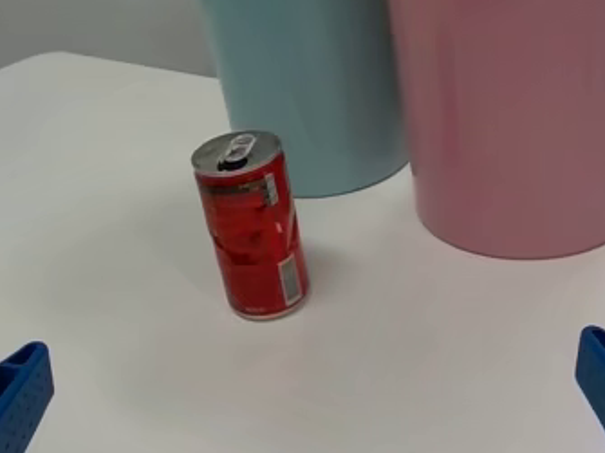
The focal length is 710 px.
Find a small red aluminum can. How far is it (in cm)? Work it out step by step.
Location: (253, 224)
Endpoints: (231, 132), (277, 316)
Size in the image = √((277 − 231)² + (316 − 132)²) = 190 px
Physical size ≈ 11.2 cm
Depth = focal length × physical size / size in the image = 710 × 11.2 / 190 = 41.9 cm
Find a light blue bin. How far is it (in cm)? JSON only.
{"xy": [295, 31], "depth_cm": 48.5}
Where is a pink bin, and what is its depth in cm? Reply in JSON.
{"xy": [522, 46], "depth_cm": 37.1}
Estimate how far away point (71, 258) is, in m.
0.52
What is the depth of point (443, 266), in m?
0.45
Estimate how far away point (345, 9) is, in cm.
48.4
